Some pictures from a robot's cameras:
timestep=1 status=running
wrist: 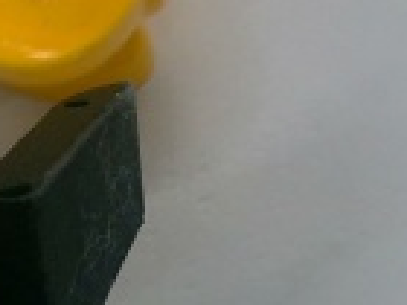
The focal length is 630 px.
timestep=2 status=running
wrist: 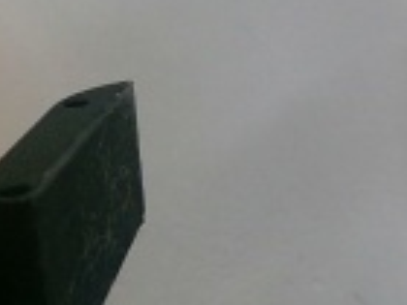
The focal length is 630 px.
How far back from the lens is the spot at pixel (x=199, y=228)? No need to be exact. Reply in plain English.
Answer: The spot at pixel (x=199, y=228) has a depth from the camera of 207 mm.
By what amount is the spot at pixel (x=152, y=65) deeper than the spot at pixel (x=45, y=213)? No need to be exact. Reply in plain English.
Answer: Relative to the spot at pixel (x=45, y=213), the spot at pixel (x=152, y=65) is further back by 155 mm.
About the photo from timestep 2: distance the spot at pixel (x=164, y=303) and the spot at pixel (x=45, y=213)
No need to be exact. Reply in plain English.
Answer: The straight-line distance between the spot at pixel (x=164, y=303) and the spot at pixel (x=45, y=213) is 125 mm.
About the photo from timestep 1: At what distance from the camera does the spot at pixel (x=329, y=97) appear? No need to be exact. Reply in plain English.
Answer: Along the camera's viewing axis, the spot at pixel (x=329, y=97) is 195 mm out.
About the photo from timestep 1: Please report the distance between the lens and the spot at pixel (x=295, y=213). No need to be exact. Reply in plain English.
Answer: Measured from the camera, the spot at pixel (x=295, y=213) is 178 mm away.
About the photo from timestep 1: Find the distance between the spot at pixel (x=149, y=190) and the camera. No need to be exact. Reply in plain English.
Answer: The spot at pixel (x=149, y=190) sits 179 mm from the camera.
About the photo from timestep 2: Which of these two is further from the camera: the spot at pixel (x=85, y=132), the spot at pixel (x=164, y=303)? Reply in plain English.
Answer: Of the pair the spot at pixel (x=85, y=132) and the spot at pixel (x=164, y=303), the one farther out is the spot at pixel (x=164, y=303).
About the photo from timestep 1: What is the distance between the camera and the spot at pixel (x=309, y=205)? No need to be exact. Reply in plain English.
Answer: The picture puts the spot at pixel (x=309, y=205) at a depth of 179 mm.
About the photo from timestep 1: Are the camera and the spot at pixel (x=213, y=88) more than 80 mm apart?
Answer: Yes
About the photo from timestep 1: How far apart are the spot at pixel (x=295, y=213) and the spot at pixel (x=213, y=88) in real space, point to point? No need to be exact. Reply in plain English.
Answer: The direct distance between the spot at pixel (x=295, y=213) and the spot at pixel (x=213, y=88) works out to 46 mm.
